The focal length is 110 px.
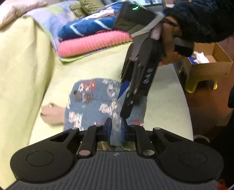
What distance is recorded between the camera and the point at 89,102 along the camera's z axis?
10.22 inches

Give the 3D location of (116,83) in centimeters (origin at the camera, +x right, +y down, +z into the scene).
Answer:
(0.0, -3.3, 27.4)

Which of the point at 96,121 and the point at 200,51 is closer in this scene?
the point at 96,121

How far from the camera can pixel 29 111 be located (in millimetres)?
350

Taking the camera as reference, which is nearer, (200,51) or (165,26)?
(165,26)

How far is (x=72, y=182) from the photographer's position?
0.037 meters

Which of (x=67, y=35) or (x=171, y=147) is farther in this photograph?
(x=67, y=35)

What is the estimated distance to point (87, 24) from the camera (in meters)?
0.461

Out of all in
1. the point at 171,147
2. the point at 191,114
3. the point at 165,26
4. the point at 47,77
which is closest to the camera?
the point at 171,147

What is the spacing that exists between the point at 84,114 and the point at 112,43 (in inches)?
15.59

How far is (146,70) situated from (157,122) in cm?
14.3

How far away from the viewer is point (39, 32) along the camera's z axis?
405 millimetres

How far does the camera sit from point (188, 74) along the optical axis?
0.533 metres

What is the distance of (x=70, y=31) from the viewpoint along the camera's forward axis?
0.482 metres

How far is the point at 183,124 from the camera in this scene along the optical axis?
211 mm

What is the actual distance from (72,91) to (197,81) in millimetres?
711

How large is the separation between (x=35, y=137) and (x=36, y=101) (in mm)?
161

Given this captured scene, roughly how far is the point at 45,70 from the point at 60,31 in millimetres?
250

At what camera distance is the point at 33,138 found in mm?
318

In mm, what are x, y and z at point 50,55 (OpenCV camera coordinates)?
(-361, -224, 495)

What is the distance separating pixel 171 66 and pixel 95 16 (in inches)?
20.89

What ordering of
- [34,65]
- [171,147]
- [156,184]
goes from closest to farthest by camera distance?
1. [156,184]
2. [171,147]
3. [34,65]

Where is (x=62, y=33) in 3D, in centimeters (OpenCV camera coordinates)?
(-30.2, -35.5, 49.1)
